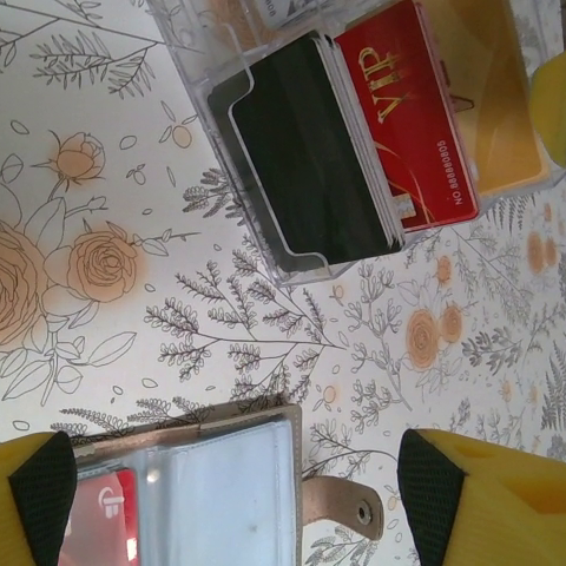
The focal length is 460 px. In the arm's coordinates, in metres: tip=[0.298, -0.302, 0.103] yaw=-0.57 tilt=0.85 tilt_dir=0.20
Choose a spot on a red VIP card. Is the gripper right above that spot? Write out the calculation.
Red VIP card: at (392, 61)
Spot straight below the gripper: (78, 402)
Gap right in the picture ~ 0.094 m
Gap up in the picture ~ 0.126 m
Picture right, in the arm's axes = (cos(yaw), sin(yaw)) = (cos(-0.57), sin(-0.57)) = (0.842, -0.540)
Picture up, in the arm's axes = (-sin(yaw), cos(yaw)) = (0.540, 0.842)
Move = gap right * picture right + gap up * picture up = 0.094 * (0.842, -0.540) + 0.126 * (0.540, 0.842) = (0.147, 0.055) m
Target = tip + move = (0.298, -0.302) + (0.147, 0.055) = (0.445, -0.247) m
Length of the move = sqrt(0.147**2 + 0.055**2) = 0.157 m
Lined up (within 0.02 m)? 0.157 >= 0.02, so no
